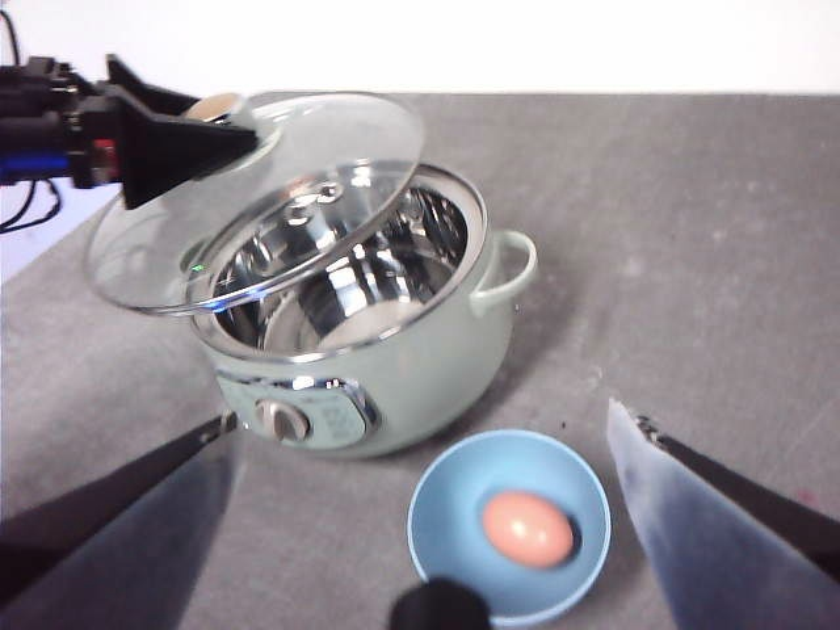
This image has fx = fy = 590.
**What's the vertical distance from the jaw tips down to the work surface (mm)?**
approximately 280 millimeters

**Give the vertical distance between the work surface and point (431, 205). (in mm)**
approximately 112 millimeters

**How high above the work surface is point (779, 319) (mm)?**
approximately 0 millimeters

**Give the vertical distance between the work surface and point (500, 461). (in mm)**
approximately 36 millimeters

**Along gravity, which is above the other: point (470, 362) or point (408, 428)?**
point (470, 362)

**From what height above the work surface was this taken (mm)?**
approximately 390 millimeters

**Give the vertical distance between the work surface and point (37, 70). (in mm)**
approximately 300 millimeters

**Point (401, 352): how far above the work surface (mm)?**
approximately 115 millimeters

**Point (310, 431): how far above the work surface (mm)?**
approximately 71 millimeters

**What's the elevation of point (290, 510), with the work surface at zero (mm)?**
approximately 0 millimeters

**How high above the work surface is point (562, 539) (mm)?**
approximately 34 millimeters

